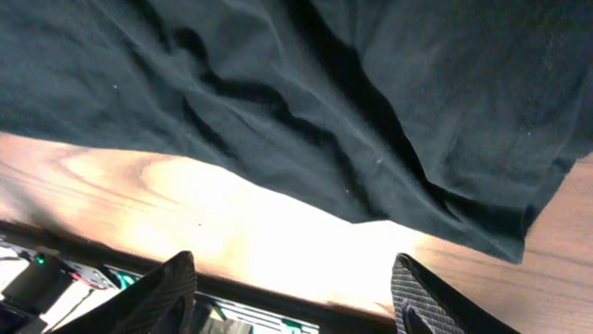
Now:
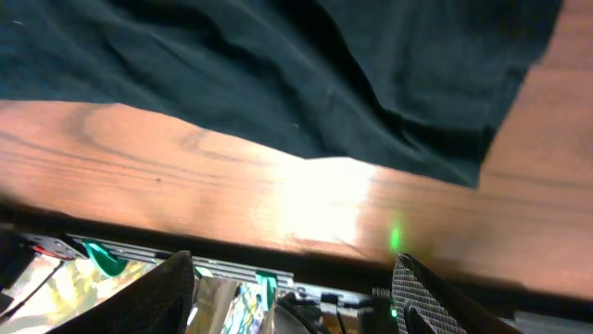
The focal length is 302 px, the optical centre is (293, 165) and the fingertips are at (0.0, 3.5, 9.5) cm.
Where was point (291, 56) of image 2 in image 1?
[349, 131]
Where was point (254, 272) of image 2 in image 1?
[279, 320]
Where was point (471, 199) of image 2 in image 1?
[506, 271]
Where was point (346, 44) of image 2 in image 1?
[400, 127]
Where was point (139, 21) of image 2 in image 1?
[218, 94]
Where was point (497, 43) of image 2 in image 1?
[545, 138]
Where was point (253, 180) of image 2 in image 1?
[294, 234]
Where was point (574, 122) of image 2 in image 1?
out of view
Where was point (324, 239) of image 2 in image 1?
[353, 295]
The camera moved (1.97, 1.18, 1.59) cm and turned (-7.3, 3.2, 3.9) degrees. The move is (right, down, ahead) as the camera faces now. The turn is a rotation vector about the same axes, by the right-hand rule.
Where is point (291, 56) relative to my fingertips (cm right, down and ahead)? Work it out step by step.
Match in image 1: (349, 131)
Lens distortion: small
Without the rotation = (349, 131) rotated by (7.3, -3.2, -3.9) degrees = (329, 88)
Shift in x = 329 - 291 = 38 px
Pixels from centre = 329 - 293 = 36 px
Depth = (focal length * move right - pixels from centre * move ahead) / shift = (302 * 1.97 - 36 * 1.59) / 38 = (594.94 - 57.24) / 38 = 537.7 / 38 = 14.2 cm
Right of the camera = (x - centre x) * depth / focal length = (291 - 293) * 14.2 / 302 = -0.1 cm
Down from the camera = (y - centre y) * depth / focal length = (56 - 165) * 14.2 / 302 = -5.1 cm
From the fingertips = (right, down, depth) - fingertips = (-0.1, -5.1, 14.2) - (0.0, 3.5, 9.5) = (-0.1, -8.6, 4.7) cm
Would closing now pinch that exact spot? no
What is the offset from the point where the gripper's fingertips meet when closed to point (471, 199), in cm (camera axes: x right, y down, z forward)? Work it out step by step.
Match in image 1: (506, 271)
Lens distortion: small, but there's too little parallax to triangulate reliably
Depth ≈ 18.8 cm
Right of the camera = (x - centre x) * depth / focal length = (471 - 293) * 18.8 / 302 = 11.1 cm
Down from the camera = (y - centre y) * depth / focal length = (199 - 165) * 18.8 / 302 = 2.1 cm
From the fingertips = (right, down, depth) - fingertips = (11.1, 2.1, 18.8) - (0.0, 3.5, 9.5) = (11.1, -1.4, 9.3) cm
Would closing now pinch that exact spot? no
